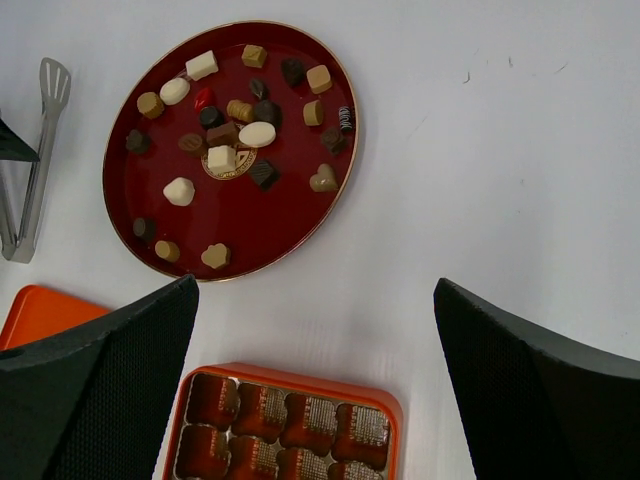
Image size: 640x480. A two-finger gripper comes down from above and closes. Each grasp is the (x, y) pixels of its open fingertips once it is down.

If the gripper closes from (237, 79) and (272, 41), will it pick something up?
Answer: No

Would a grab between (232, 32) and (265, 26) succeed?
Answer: No

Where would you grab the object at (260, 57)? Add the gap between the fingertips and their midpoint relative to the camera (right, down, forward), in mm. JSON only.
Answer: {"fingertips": [[238, 63], [272, 60]], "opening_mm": 43, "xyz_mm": [-78, -208, 457]}

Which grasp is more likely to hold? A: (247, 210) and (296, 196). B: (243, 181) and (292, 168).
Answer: B

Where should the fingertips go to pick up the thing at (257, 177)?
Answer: [[250, 193], [282, 160]]

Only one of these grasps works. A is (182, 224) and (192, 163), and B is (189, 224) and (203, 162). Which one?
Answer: A

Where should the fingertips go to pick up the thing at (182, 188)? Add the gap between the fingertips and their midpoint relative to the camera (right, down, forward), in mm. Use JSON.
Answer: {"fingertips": [[181, 166], [184, 223]], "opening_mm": 70, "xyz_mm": [-156, -51, 440]}

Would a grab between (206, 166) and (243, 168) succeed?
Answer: Yes

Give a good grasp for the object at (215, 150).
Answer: [[237, 176], [253, 102]]

